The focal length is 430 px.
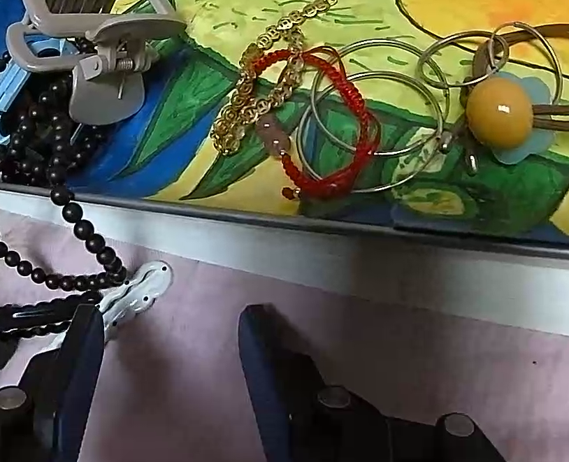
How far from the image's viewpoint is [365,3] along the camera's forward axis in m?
0.142

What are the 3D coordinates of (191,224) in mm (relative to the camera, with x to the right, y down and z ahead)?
(-30, -2, 137)

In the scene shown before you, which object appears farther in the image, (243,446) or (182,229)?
(182,229)

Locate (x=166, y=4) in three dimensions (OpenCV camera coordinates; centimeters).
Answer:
(-4.3, -9.0, 14.9)

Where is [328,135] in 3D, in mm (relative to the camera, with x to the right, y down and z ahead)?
(14, -28, 127)

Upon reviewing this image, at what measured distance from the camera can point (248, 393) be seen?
0.112 meters

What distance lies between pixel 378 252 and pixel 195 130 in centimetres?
7.5

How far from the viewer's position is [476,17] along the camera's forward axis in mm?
127

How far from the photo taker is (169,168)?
14.0 centimetres

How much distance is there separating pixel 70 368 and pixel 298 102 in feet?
0.340

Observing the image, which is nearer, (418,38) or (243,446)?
(243,446)

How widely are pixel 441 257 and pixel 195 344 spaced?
7.4 cm

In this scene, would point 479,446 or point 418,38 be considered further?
point 418,38

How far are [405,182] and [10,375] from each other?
152 mm

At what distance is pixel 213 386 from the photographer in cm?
11.6

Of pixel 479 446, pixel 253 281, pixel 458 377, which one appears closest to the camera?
pixel 479 446

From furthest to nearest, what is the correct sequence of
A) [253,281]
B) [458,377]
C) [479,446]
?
[253,281]
[458,377]
[479,446]

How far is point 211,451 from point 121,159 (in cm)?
10.7

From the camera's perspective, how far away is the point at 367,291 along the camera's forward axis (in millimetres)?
116

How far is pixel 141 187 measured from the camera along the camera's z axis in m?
0.137

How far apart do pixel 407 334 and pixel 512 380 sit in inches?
1.28

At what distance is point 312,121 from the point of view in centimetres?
13.2

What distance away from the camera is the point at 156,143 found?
0.148 metres
